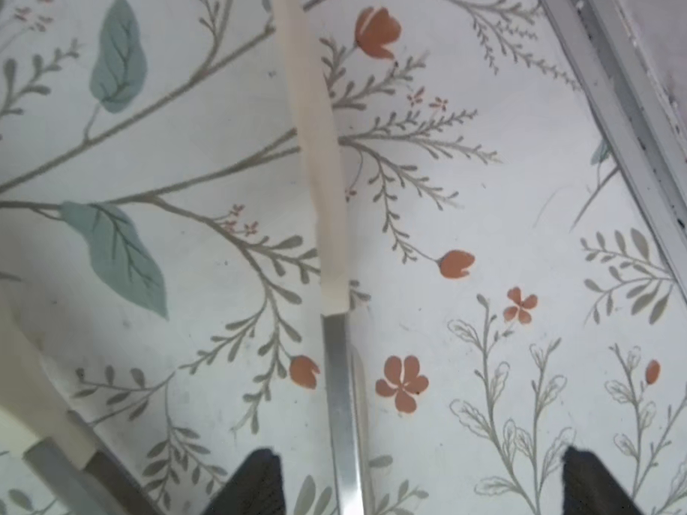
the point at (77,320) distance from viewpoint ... 0.161 m
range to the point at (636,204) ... 0.165 m
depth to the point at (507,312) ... 0.166 m
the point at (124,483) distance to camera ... 0.162 m
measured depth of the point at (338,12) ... 0.155 m
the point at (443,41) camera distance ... 0.157 m
